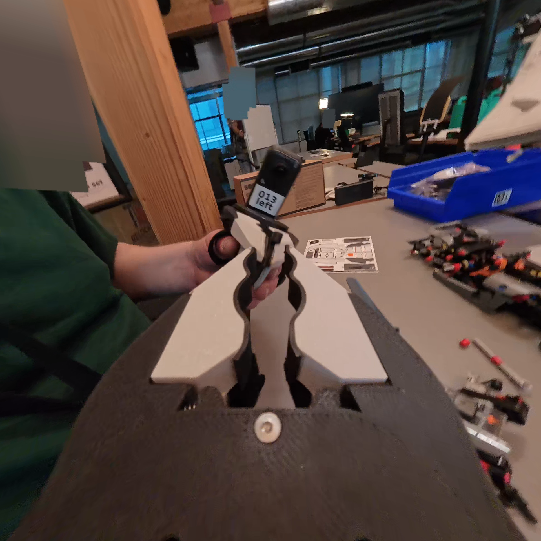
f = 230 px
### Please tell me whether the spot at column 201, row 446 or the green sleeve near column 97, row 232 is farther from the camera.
the green sleeve near column 97, row 232

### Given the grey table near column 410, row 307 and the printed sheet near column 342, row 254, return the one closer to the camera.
the grey table

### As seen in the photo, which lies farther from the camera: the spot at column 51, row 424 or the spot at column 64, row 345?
the spot at column 64, row 345

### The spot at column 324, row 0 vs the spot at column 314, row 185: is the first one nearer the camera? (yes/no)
no

